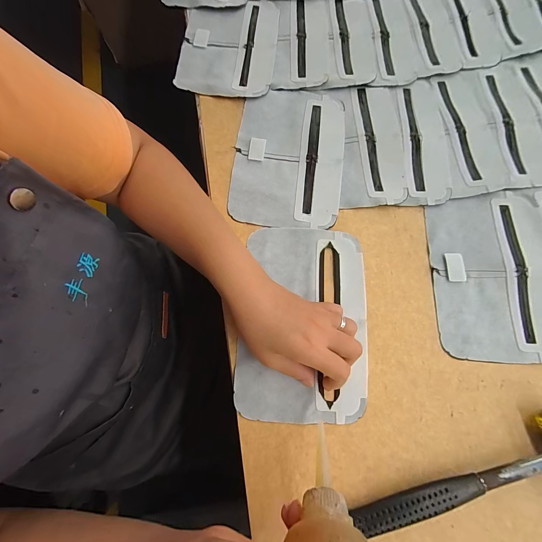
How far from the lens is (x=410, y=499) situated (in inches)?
9.01

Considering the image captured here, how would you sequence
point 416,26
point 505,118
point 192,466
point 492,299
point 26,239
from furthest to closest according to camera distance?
1. point 192,466
2. point 416,26
3. point 505,118
4. point 492,299
5. point 26,239

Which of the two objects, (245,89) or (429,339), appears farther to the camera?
(245,89)

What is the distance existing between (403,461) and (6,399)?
1.052 feet

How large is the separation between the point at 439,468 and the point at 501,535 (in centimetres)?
6.9

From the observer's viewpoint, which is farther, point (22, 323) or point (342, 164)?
point (342, 164)

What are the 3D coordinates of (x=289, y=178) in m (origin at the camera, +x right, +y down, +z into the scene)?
(0.023, -0.113, 0.325)

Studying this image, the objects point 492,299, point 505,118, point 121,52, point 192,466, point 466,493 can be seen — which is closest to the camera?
point 466,493

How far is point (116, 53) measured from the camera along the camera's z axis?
1.108 meters

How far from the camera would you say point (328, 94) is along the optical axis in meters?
0.355

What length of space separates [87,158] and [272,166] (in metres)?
0.192

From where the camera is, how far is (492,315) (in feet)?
0.935

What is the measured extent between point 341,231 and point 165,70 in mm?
1249

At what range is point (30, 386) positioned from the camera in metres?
0.189

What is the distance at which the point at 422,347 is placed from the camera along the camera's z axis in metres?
0.277

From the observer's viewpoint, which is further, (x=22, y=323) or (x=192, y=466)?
(x=192, y=466)

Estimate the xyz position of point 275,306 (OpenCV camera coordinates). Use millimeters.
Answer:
(4, 30, 230)

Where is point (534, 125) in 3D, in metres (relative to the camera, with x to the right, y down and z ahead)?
(0.336, -0.186, 0.342)

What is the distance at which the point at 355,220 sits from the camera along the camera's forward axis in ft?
1.026

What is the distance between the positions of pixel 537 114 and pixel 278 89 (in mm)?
335

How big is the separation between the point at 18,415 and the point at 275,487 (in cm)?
21.1

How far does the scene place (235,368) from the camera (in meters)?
0.265

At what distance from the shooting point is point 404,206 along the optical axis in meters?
0.318
